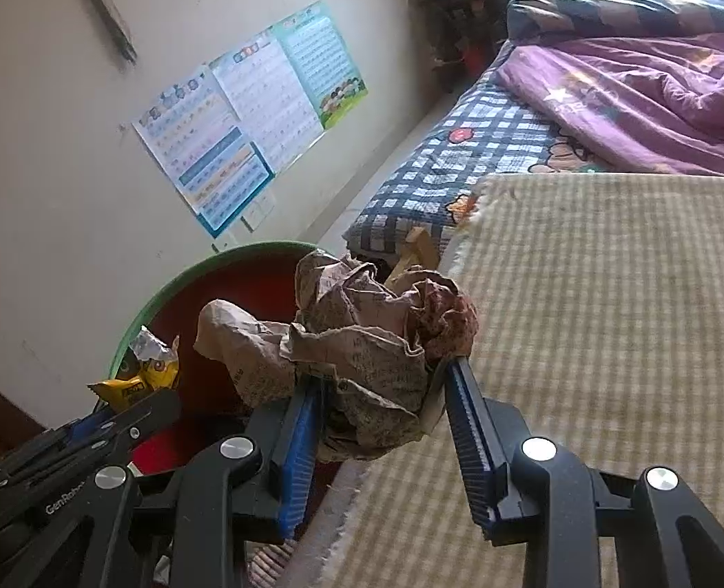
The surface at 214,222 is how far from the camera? The camera is 1.549 m from the surface at 214,222.
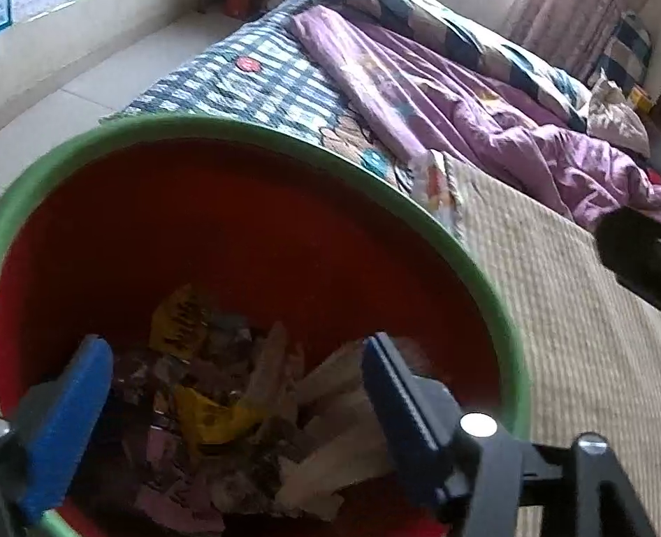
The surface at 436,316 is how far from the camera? The camera is 0.240 m from the surface at 436,316.
